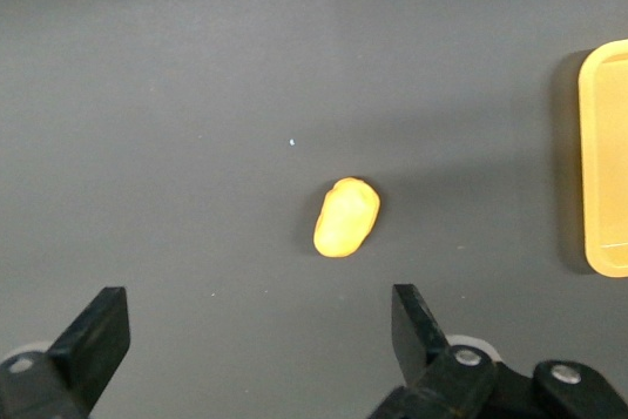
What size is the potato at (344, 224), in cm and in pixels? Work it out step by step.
Actual size ≈ 9.2 cm
Endpoints: (333, 257), (361, 178)
Apparent size = sqrt((361 - 333)^2 + (257 - 178)^2) = 84 px
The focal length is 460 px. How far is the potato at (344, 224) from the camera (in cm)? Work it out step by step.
Depth = focal length * actual size / apparent size = 460 * 9.2 / 84 = 50.4 cm
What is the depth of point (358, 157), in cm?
52.3
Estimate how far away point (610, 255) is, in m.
0.516
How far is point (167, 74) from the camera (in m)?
0.514
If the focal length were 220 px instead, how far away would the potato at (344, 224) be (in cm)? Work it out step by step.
Depth = focal length * actual size / apparent size = 220 * 9.2 / 84 = 24.1 cm
